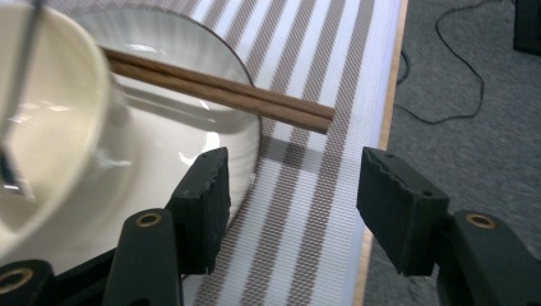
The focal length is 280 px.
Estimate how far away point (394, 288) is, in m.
0.715
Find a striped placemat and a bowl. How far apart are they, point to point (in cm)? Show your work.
Striped placemat: pixel (313, 45), depth ~ 20.3 cm
Bowl: pixel (66, 140), depth ~ 16.5 cm
Offset across the image ~ 16.9 cm
Depth offset = 20.3 - 16.5 = 3.8 cm
Straight-line distance = sqrt(offset across the image**2 + depth offset**2) = sqrt(16.9**2 + 3.8**2) = 17.3 cm
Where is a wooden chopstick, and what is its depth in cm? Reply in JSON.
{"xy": [306, 115], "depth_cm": 13.7}
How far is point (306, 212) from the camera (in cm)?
15.7
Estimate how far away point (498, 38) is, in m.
1.006
